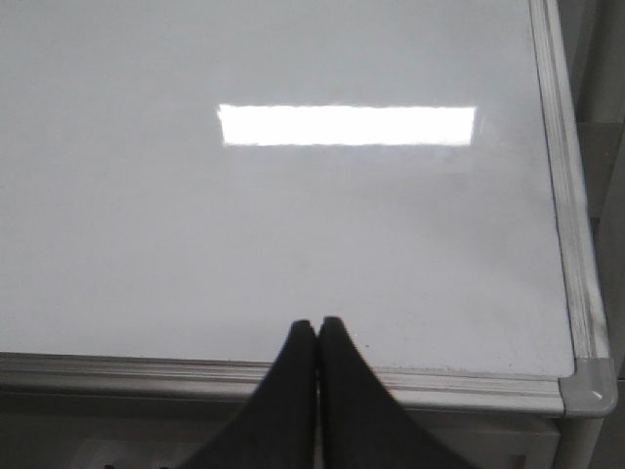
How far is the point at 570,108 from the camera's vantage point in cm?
31.3

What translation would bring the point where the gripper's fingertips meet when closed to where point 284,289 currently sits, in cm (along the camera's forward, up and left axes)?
(16.0, -0.6, 1.9)

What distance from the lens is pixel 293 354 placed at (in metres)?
0.094

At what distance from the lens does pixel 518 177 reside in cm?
29.7

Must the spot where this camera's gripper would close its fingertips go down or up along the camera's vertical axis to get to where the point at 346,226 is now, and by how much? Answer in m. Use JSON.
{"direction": "up", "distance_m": 0.031}

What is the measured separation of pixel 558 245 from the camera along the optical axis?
286 mm

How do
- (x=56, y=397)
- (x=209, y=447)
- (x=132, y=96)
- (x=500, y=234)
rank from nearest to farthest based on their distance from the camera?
1. (x=209, y=447)
2. (x=56, y=397)
3. (x=500, y=234)
4. (x=132, y=96)

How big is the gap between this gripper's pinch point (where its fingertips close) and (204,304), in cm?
17.1

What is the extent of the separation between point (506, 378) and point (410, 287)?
2.76 inches

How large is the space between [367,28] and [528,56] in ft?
0.358

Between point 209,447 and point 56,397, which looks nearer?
point 209,447

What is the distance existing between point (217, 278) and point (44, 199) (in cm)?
11.7

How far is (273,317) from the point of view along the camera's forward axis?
10.77 inches

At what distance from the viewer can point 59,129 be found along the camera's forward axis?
30.4 cm

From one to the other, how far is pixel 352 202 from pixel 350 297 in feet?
0.189

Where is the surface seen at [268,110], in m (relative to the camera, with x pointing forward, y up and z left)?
(0.308, 0.073, 0.031)

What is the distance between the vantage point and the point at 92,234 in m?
0.285

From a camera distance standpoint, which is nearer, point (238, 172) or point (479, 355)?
point (479, 355)

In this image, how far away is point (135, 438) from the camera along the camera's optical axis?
327 mm

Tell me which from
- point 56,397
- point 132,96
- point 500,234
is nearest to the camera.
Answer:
point 56,397

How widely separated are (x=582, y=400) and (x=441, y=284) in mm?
93

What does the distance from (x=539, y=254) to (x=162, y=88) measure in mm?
256

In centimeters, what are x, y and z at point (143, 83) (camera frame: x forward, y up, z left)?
(31.2, 9.1, 11.2)

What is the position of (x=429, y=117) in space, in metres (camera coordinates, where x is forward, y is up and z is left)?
(0.307, 0.068, -0.072)

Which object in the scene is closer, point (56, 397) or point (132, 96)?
point (56, 397)

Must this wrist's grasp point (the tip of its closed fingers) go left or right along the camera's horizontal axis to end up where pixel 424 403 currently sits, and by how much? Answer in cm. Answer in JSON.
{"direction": "right", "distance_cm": 5.7}

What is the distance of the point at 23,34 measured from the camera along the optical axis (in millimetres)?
322
